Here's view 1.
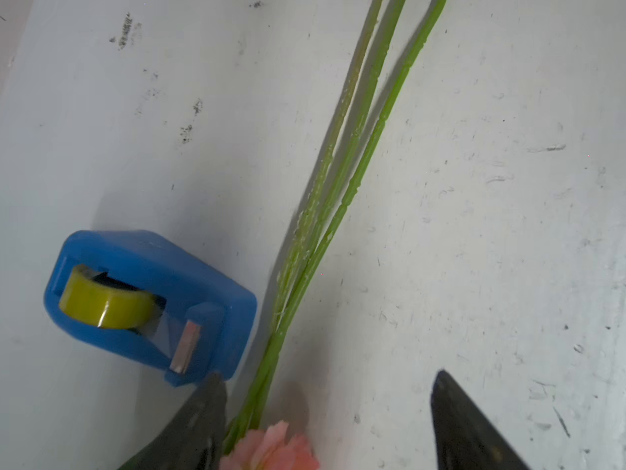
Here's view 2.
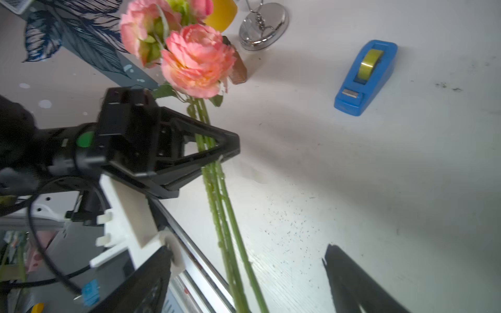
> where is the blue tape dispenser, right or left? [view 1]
left
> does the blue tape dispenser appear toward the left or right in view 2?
right
